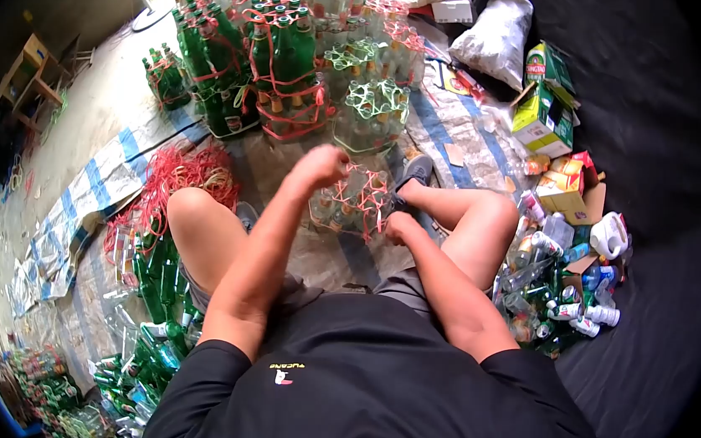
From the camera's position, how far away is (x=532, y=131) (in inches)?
35.71

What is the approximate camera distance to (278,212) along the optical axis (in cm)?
38.8

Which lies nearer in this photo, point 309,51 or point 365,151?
point 309,51

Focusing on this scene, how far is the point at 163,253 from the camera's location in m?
0.772

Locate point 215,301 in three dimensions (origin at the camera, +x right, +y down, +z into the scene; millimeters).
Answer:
(-190, 118, 316)

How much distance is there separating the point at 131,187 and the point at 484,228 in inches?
51.10

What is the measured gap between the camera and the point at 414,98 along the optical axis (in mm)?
1032

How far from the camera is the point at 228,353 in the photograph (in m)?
0.246

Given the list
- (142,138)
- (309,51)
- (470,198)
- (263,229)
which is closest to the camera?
(263,229)

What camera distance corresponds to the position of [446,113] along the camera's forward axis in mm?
1050

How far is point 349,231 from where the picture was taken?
85.0cm

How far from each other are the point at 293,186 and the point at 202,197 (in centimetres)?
15.6

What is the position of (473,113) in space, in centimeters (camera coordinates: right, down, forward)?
(60.4, -50.5, 107.7)

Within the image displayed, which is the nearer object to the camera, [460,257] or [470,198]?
[460,257]

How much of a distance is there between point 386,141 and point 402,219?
1.525ft

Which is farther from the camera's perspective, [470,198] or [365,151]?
[365,151]

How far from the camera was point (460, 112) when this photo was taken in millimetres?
1055

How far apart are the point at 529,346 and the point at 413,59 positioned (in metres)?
1.252

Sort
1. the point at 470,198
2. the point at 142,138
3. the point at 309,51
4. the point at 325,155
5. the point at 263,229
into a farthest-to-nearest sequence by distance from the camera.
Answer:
the point at 142,138, the point at 309,51, the point at 470,198, the point at 325,155, the point at 263,229

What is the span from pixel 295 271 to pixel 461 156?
819 mm

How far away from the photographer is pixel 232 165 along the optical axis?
91.4 cm

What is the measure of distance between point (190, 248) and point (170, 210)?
2.98 inches

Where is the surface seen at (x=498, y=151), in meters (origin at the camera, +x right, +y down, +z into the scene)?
(0.706, -0.312, 1.052)
